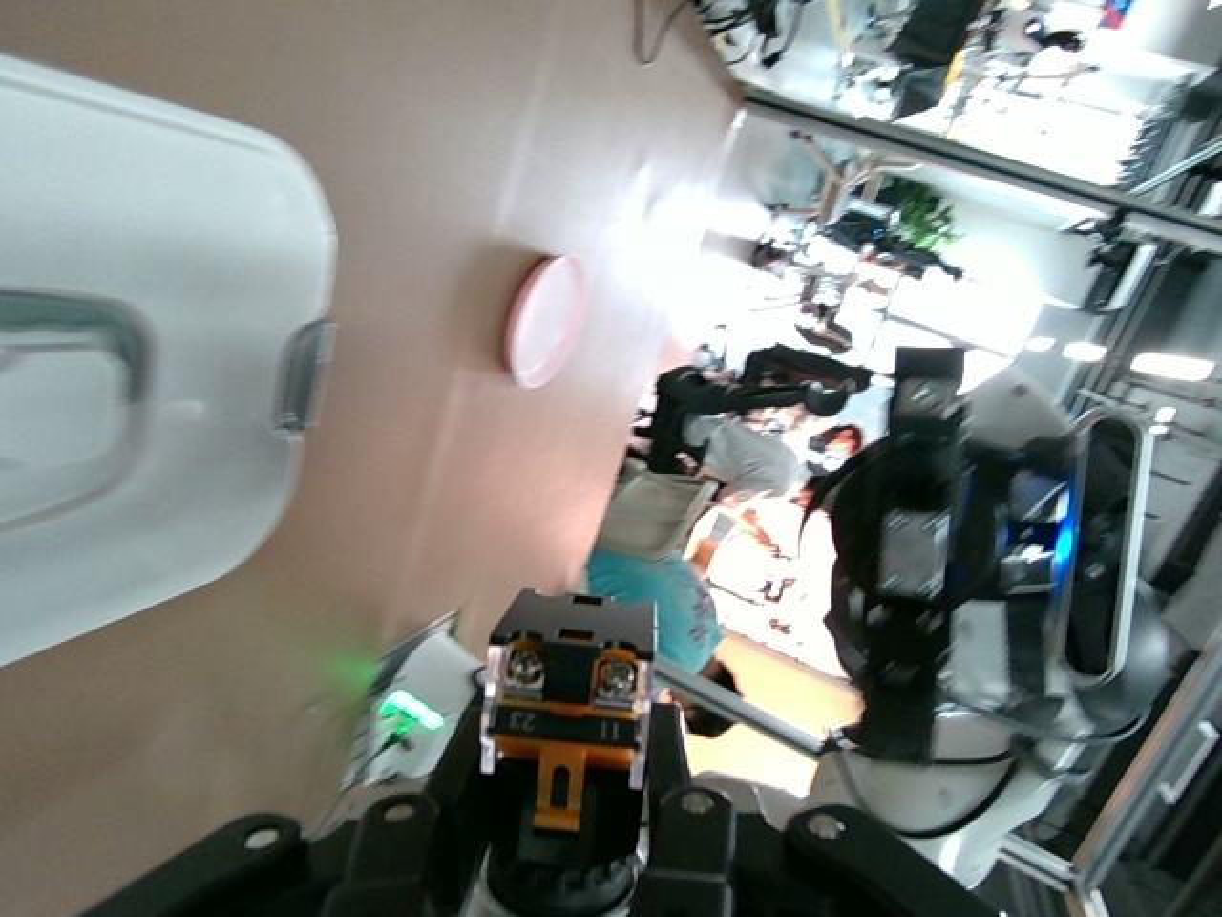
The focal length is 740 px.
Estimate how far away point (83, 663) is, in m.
0.53
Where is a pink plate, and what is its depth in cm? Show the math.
Location: (548, 306)
Edges: (519, 385), (571, 256)
Apparent size = sqrt((571 - 519)^2 + (385 - 256)^2) = 139 px
Physical size: about 18.2 cm
Distance = focal length * physical size / apparent size = 740 * 18.2 / 139 = 96.9 cm
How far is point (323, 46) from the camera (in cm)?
50.5
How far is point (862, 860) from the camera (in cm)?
10.0
